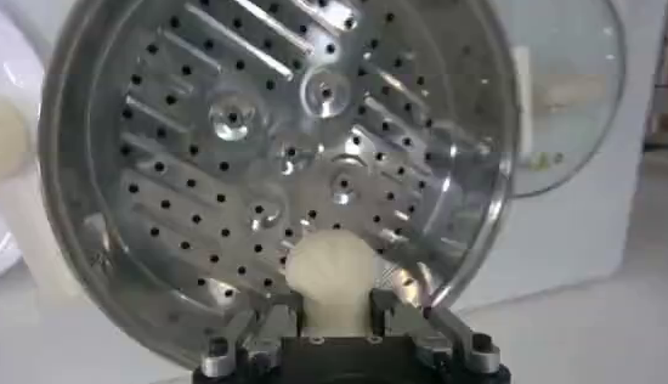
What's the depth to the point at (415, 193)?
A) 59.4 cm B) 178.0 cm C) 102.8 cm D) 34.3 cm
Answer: D) 34.3 cm
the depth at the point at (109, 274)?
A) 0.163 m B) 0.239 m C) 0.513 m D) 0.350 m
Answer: B) 0.239 m
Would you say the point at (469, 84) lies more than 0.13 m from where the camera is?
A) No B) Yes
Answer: B) Yes
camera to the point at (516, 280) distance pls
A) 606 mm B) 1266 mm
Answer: A) 606 mm
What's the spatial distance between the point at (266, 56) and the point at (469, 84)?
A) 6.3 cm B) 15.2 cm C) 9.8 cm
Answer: B) 15.2 cm
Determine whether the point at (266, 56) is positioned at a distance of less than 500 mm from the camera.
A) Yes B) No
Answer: A) Yes
